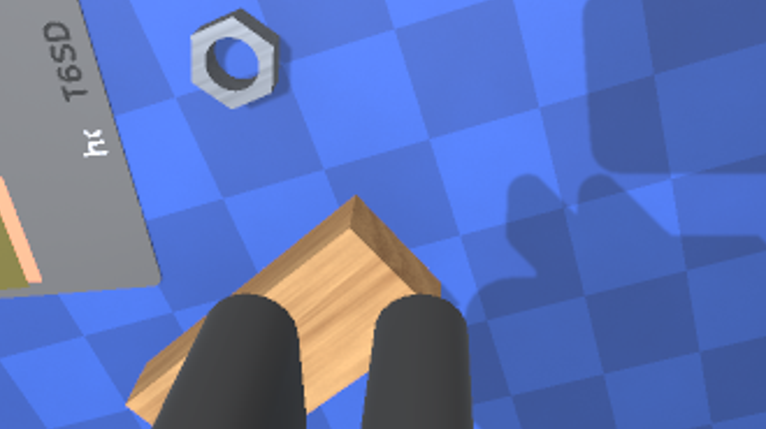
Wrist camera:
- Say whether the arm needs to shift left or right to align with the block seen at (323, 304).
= left
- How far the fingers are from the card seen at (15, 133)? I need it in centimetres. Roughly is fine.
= 17
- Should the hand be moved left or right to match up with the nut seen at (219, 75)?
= left
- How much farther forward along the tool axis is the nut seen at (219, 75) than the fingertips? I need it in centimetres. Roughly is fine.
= 13
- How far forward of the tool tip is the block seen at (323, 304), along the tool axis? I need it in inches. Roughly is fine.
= 5
